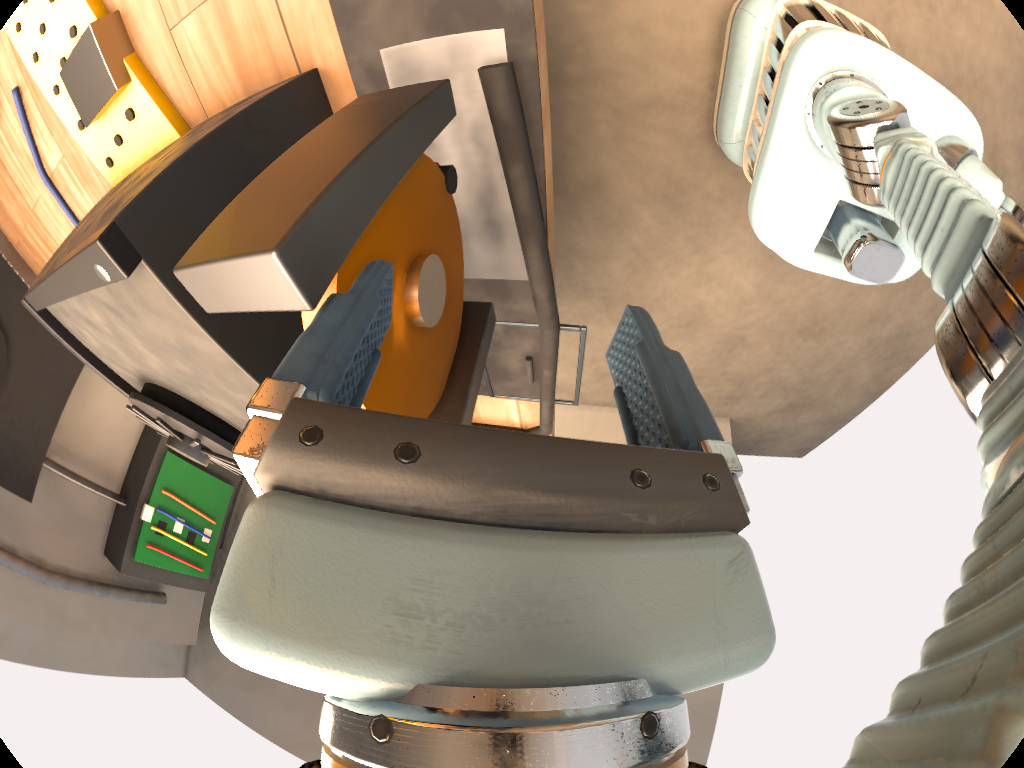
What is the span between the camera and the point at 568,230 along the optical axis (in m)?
1.201

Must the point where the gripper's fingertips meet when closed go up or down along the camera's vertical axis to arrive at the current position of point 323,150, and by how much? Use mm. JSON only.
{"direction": "up", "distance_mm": 62}

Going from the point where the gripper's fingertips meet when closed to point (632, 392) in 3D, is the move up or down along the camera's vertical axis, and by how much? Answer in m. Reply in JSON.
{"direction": "down", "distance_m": 0.033}

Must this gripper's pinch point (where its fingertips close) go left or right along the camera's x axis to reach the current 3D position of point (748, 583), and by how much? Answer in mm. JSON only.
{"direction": "right", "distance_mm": 44}

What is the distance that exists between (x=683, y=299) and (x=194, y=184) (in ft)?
4.970

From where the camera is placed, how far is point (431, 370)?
0.248 m

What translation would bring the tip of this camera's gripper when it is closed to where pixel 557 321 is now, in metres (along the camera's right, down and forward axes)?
(0.054, -0.042, 0.275)

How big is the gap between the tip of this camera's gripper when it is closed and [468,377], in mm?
136

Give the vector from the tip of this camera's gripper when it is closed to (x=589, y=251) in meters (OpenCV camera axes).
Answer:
(0.278, -0.443, 1.112)

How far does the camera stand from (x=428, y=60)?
200 millimetres

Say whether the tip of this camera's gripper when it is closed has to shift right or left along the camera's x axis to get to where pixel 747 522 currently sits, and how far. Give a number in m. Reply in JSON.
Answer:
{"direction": "right", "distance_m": 0.050}

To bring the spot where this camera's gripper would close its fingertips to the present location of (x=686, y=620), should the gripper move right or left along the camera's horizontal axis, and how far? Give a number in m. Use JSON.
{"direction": "right", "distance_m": 0.029}

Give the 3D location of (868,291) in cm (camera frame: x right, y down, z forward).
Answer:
(147.8, -38.3, 102.0)

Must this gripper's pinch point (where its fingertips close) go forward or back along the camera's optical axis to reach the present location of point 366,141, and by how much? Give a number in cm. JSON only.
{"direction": "back", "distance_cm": 4.0}

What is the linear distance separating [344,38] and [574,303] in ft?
4.551

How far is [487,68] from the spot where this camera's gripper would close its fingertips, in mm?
191

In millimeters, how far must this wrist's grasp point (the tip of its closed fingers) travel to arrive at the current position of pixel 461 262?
154

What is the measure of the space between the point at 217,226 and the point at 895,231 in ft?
3.164

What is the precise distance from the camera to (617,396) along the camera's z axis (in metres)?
0.139

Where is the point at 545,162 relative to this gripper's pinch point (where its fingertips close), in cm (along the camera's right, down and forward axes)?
(3.0, -15.5, 12.5)
